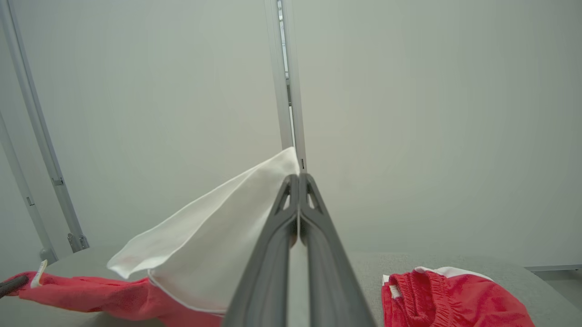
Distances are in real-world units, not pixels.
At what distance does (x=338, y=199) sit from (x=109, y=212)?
88.9cm

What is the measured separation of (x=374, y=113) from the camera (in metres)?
0.640

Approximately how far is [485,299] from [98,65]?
1113 mm

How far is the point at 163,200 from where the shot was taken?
0.812 meters

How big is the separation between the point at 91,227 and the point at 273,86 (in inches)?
37.74

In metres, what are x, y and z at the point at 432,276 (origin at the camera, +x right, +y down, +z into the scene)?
(0.180, 0.147, 0.283)

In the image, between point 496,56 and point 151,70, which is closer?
point 496,56

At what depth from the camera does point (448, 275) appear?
11.73 inches

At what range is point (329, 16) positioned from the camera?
0.600 m

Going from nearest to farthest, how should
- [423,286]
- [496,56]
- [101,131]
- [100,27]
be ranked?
[423,286]
[496,56]
[100,27]
[101,131]

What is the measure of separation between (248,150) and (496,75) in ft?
2.346

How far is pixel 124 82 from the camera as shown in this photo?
72.9 centimetres

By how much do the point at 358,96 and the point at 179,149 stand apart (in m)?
0.599

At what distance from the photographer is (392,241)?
2.355 ft

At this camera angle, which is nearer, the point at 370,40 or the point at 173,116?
the point at 370,40

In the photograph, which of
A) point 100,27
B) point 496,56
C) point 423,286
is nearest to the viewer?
point 423,286

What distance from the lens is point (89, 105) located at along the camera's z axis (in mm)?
770

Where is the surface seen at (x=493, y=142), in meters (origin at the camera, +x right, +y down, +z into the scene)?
(0.555, -0.054, 0.604)

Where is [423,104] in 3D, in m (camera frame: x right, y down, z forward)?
(0.364, -0.159, 0.613)

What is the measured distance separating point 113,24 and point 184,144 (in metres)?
0.440

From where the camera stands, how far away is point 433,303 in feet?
0.847

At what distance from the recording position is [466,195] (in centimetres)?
64.7

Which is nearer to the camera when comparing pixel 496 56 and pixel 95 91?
pixel 496 56
